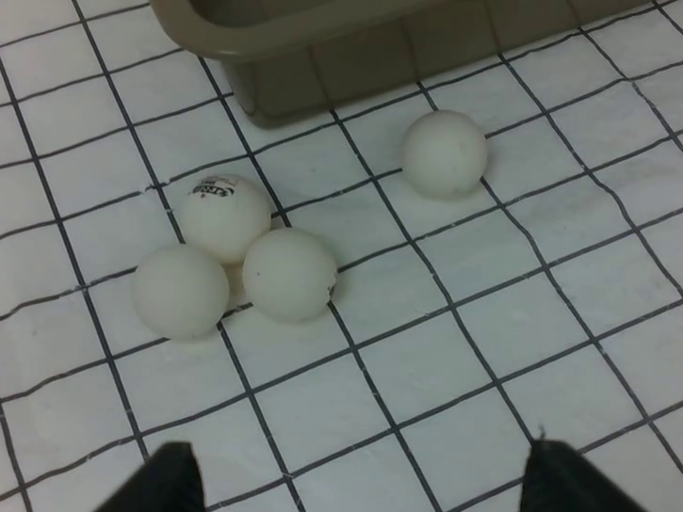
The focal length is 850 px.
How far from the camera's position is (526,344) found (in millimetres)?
363

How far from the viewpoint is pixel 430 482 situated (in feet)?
1.086

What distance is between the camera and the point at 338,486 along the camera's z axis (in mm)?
330

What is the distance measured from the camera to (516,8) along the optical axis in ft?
1.333

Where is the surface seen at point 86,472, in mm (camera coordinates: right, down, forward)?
(-100, 85, 331)

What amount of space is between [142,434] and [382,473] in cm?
9.7

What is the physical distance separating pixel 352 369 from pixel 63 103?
0.206 metres

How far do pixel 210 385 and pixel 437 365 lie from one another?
96 millimetres

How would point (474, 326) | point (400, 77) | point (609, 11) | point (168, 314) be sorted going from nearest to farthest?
point (168, 314), point (474, 326), point (400, 77), point (609, 11)

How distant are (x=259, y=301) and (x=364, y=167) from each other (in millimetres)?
99

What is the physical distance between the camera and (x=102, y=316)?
1.207 ft

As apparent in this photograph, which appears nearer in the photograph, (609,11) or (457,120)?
(457,120)

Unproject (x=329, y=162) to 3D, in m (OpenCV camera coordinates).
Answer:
(-0.006, -0.045, 0.414)

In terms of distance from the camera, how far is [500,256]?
38.6 cm

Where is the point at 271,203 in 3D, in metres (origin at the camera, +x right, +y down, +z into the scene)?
(-0.033, -0.025, 0.401)

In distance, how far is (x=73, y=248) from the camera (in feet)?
1.269

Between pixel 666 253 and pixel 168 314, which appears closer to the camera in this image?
pixel 168 314

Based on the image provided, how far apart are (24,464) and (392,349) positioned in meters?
0.155

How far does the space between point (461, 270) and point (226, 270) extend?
4.13 inches

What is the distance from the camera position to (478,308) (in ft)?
1.220

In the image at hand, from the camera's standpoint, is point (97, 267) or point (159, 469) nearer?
point (159, 469)

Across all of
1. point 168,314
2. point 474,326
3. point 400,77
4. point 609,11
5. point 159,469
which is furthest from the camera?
point 609,11

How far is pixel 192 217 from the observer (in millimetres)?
358
